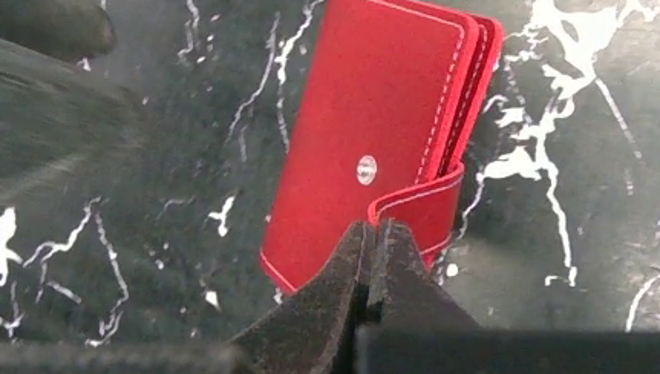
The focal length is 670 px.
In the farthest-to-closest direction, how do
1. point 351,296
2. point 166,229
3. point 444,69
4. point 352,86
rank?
point 166,229 → point 352,86 → point 444,69 → point 351,296

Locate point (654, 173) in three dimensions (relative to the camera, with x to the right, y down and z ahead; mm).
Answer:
(110, -4, 214)

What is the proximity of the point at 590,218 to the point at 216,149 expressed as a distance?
0.14 metres

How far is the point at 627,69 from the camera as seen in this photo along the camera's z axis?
8.29 inches

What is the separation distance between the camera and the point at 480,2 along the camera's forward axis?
0.22m

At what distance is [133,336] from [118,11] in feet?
0.43

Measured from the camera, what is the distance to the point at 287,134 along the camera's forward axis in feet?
0.83

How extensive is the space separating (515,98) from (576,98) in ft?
0.07

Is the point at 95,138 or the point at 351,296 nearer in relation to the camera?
the point at 351,296

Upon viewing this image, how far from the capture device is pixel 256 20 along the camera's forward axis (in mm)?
249

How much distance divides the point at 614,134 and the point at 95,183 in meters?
0.20

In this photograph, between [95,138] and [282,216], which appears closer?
[95,138]

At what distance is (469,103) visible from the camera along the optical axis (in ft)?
0.58

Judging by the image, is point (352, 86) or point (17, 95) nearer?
point (17, 95)

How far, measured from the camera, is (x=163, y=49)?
0.26 m

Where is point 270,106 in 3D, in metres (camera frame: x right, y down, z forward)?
(-0.021, -0.030, 0.253)

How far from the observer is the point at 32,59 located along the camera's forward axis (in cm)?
11.4

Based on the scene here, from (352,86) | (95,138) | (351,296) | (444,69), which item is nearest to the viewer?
(351,296)

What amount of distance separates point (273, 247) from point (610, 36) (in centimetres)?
13.7

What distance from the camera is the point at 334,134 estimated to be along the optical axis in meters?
0.21

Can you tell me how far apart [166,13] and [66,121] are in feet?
0.50

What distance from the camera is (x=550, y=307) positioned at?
0.764 feet

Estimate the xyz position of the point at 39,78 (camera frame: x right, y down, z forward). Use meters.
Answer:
(-0.047, -0.018, 0.114)
